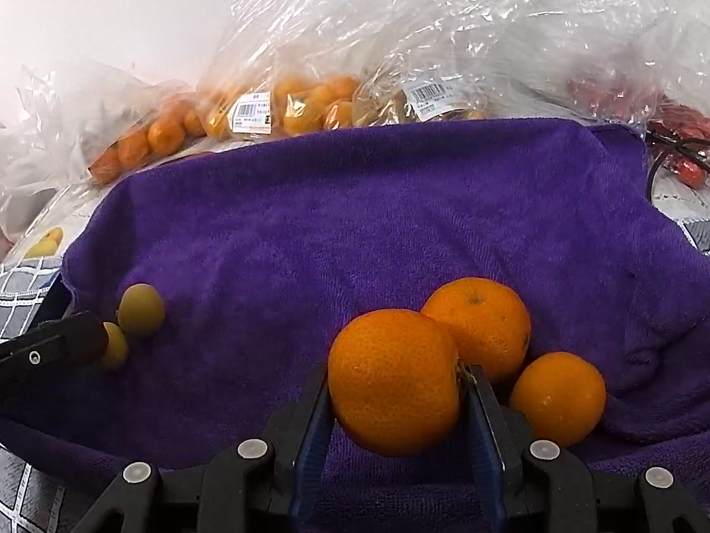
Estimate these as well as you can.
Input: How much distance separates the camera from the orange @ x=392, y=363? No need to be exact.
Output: About 10 cm.
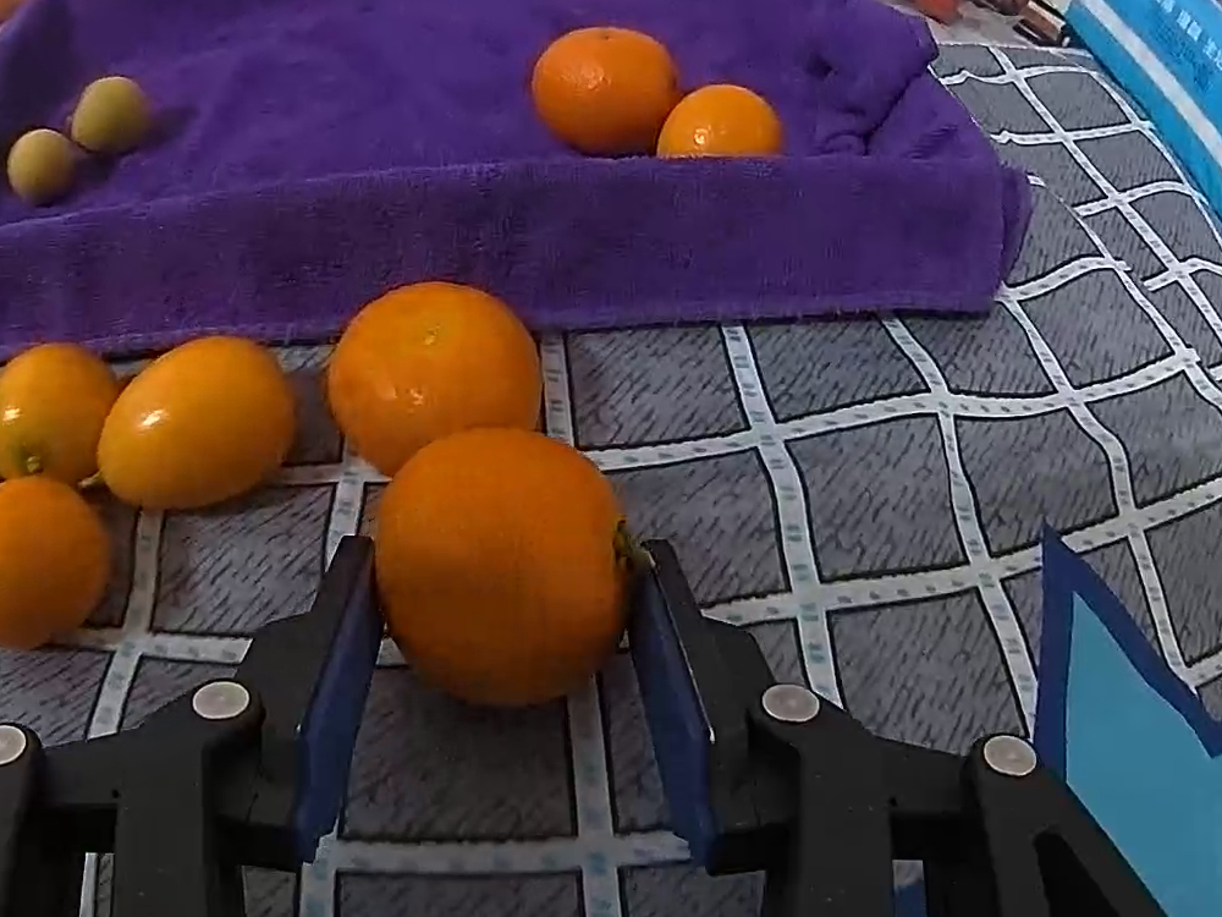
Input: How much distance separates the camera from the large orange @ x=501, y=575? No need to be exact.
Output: About 9 cm.
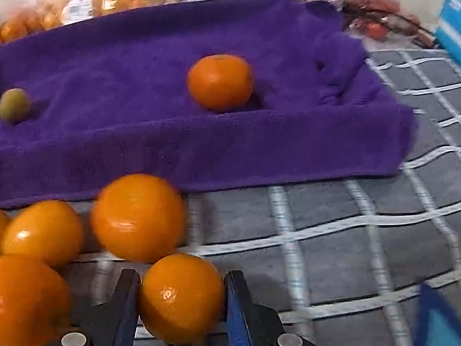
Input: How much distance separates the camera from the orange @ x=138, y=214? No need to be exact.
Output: About 13 cm.
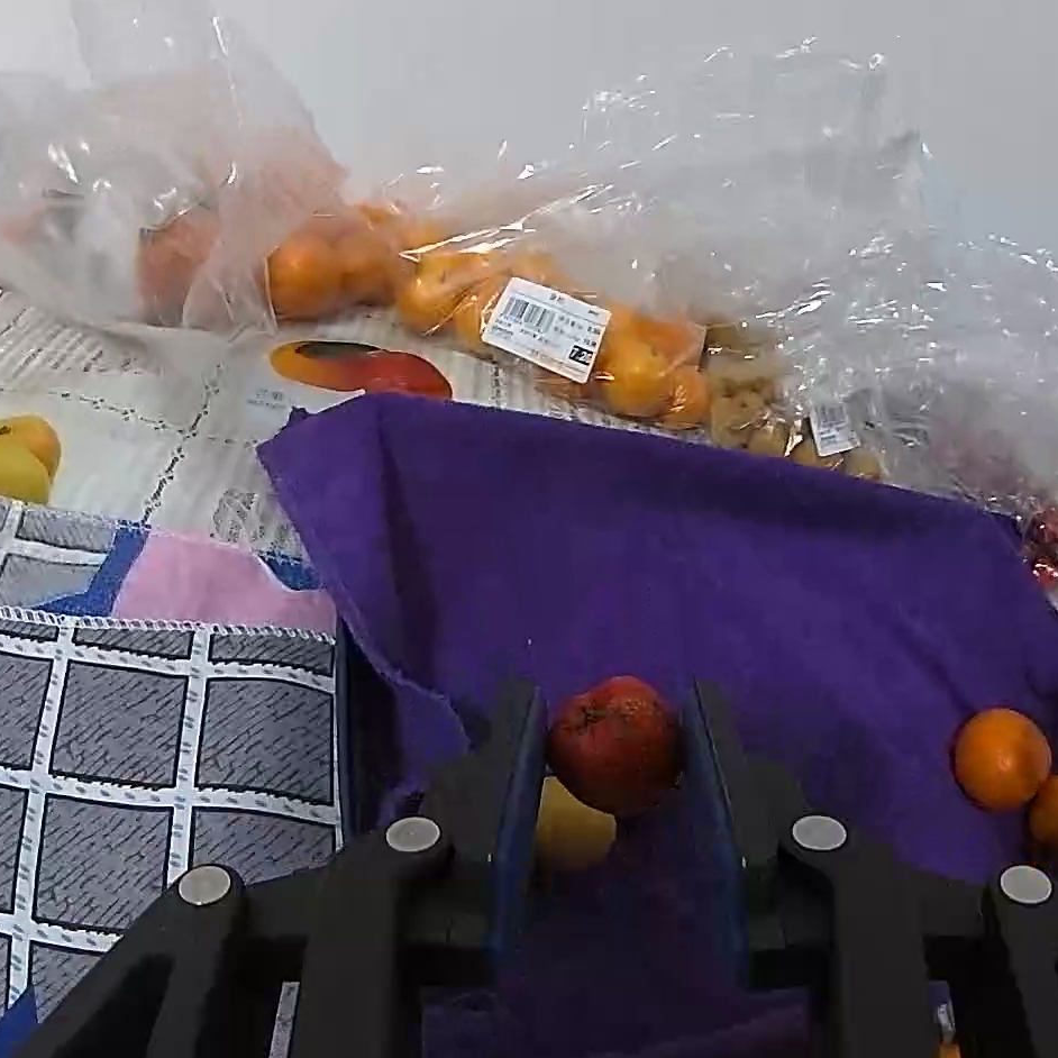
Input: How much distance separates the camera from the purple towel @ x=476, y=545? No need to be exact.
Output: About 23 cm.
